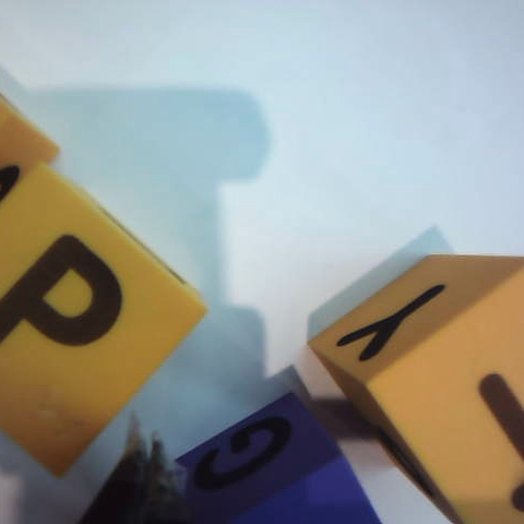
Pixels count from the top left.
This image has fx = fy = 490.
<question>The blue block at (275,468): left or right of the hand? Answer in a sentence.</question>
<answer>Relative to my fingers, the blue block at (275,468) is on my right.</answer>
<question>Report the distance the yellow-orange block at (432,357) lies ahead of the fingertips along the gripper's heading. Give it in cm. Answer in a sentence.</question>
<answer>The forward offset of the yellow-orange block at (432,357) from the gripper's fingertips along the gripper's axis is 2 centimeters.</answer>
<question>how much to nudge the hand left or right for the yellow-orange block at (432,357)
Give it in cm. Answer in a sentence.</question>
<answer>To be in line with the yellow-orange block at (432,357), the fingertips should slide 6 centimeters right.</answer>
<question>Sighting down the gripper, is the yellow block at (51,316) within 1 centimeter of that line? Reply YES or NO.</question>
<answer>NO.</answer>
